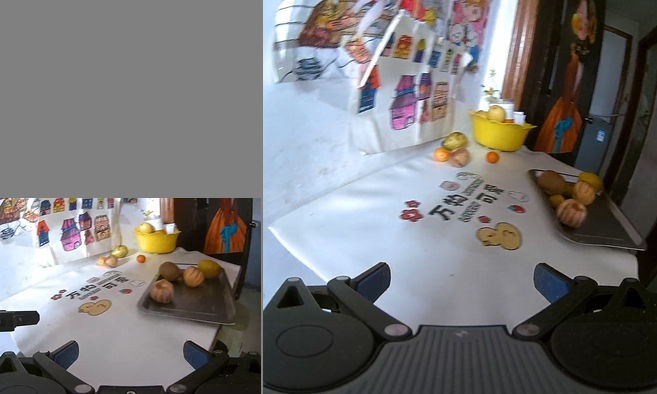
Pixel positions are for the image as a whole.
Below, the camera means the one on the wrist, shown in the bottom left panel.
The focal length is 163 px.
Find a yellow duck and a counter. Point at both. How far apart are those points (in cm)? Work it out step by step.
Yellow duck: at (95, 307), depth: about 34.1 cm
Counter: at (129, 333), depth: about 26.7 cm
Offset in the image plane: about 8.4 cm
Depth offset = 34.1 - 26.7 = 7.4 cm
Distance = sqrt(offset in the image plane^2 + depth offset^2) = sqrt(8.4^2 + 7.4^2) = 11.2 cm
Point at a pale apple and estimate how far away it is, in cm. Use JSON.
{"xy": [146, 228], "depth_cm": 57.8}
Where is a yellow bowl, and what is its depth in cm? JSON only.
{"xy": [156, 241], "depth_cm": 61.1}
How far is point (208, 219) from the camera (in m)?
0.857
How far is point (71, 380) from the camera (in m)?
0.058
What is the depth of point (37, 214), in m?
0.375
